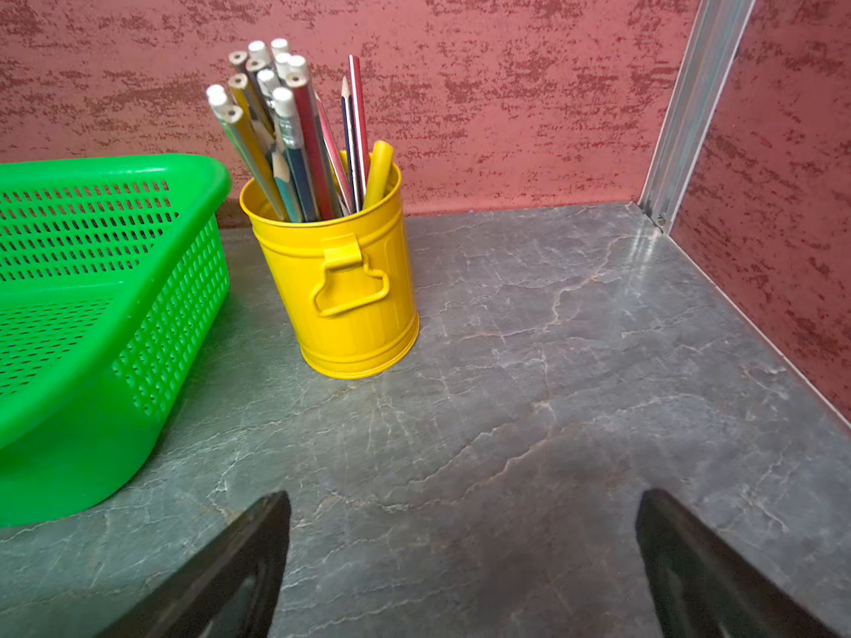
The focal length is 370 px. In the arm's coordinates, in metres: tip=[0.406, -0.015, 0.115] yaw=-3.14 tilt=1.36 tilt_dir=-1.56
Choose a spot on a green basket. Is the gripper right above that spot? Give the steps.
Green basket: at (85, 273)
Spot straight below the gripper: (469, 629)
Gap right in the picture ≈ -0.335 m
Gap up in the picture ≈ 0.223 m
Picture right, in the arm's axes = (cos(yaw), sin(yaw)) = (cos(-3.14), sin(-3.14)) = (-1.000, -0.002)
Picture up, in the arm's axes = (-sin(yaw), cos(yaw)) = (0.002, -1.000)
Move = gap right × picture right + gap up × picture up = -0.335 × (-1.000, -0.002) + 0.223 × (0.002, -1.000) = (0.335, -0.222) m
New position = tip + move = (0.406, -0.015) + (0.335, -0.222) = (0.741, -0.237) m
Length of the move = √(0.335² + (-0.222)²) = 0.402 m
Lined up (within 0.02 m)? 0.402 ≥ 0.02, so no
